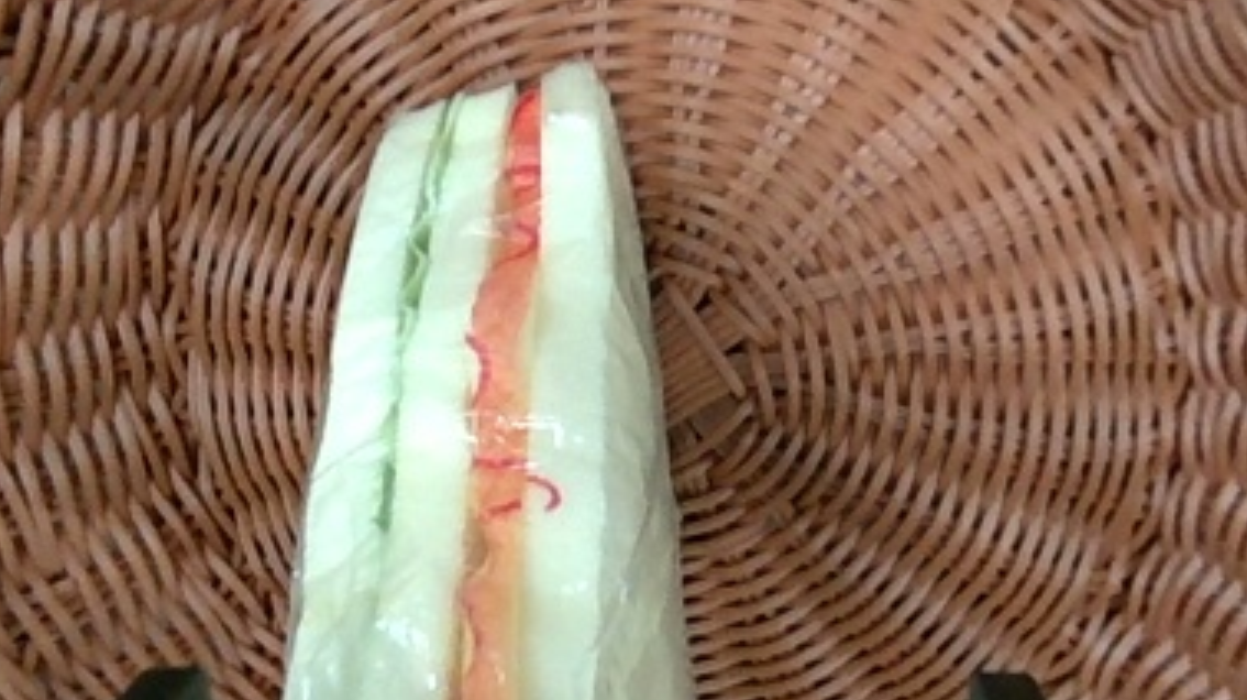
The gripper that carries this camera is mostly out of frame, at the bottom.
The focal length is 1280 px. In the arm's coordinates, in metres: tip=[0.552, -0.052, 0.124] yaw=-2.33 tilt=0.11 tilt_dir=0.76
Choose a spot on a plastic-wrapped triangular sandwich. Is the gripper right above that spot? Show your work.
Plastic-wrapped triangular sandwich: at (483, 562)
Spot straight below the gripper: (645, 569)
Gap right in the picture ≈ -0.022 m
Gap up in the picture ≈ 0.007 m
Picture right, in the arm's axes = (cos(yaw), sin(yaw)) = (cos(-2.33), sin(-2.33)) = (-0.688, -0.725)
Picture up, in the arm's axes = (-sin(yaw), cos(yaw)) = (0.725, -0.688)
Move = gap right × picture right + gap up × picture up = -0.022 × (-0.688, -0.725) + 0.007 × (0.725, -0.688) = (0.020, 0.011) m
New position = tip + move = (0.552, -0.052) + (0.020, 0.011) = (0.572, -0.041) m
Distance to move = √(0.020² + 0.011²) = 0.023 m
Lined up (within 0.02 m)? 0.023 ≥ 0.02, so no
